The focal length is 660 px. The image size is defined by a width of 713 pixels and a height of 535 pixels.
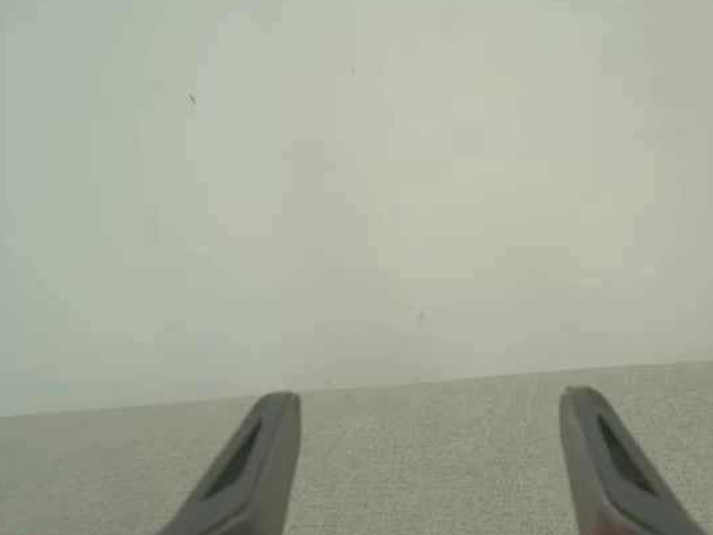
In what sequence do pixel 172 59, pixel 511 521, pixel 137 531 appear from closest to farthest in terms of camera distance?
1. pixel 511 521
2. pixel 137 531
3. pixel 172 59

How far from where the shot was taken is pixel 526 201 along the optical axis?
2.084 ft

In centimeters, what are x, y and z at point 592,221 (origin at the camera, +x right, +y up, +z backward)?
(22.6, 4.6, -62.1)

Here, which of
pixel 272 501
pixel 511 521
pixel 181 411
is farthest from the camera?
pixel 181 411

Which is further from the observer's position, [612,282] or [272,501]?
[612,282]

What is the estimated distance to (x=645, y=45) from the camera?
22.79 inches

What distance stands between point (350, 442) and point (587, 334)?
33.1 centimetres

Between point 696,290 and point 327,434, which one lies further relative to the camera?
point 696,290

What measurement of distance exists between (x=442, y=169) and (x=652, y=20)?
22.2 centimetres

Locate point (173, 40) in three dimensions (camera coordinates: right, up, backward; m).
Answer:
(-0.170, 0.210, -0.696)

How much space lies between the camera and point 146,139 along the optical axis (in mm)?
729

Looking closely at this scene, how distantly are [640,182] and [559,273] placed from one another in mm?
112

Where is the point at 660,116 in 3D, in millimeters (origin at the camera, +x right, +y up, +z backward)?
(273, 138, -587)

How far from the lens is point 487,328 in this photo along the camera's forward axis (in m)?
0.672

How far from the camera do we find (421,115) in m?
0.645

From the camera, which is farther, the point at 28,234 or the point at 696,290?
the point at 28,234

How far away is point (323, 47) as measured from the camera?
658 millimetres

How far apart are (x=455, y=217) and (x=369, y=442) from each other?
305 millimetres

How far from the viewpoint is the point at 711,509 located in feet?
0.912

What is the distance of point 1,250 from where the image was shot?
81.0cm

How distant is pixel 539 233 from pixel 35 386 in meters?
0.638

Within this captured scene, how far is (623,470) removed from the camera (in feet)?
0.282

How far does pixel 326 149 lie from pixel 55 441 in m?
0.358
